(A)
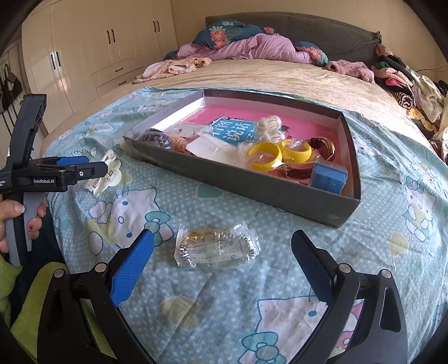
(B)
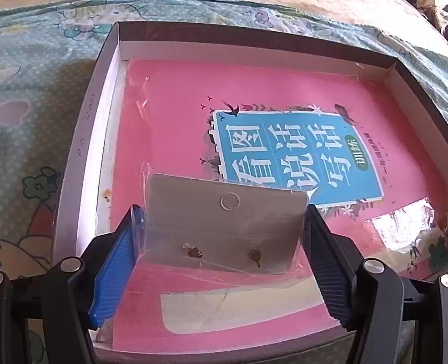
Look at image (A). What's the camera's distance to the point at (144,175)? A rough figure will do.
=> 213 mm
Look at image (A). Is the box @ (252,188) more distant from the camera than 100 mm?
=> yes
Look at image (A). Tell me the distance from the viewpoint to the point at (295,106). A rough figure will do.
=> 281 mm
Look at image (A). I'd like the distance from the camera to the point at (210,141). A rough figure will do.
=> 200 mm
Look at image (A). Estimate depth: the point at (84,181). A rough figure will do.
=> 221 mm
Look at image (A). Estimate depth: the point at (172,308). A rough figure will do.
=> 108 mm
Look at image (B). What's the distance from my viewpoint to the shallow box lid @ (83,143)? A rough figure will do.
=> 136 mm
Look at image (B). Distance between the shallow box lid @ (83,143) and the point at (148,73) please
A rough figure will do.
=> 101 mm
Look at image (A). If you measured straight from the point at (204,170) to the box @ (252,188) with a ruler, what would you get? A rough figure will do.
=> 51 mm
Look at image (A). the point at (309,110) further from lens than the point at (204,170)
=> yes
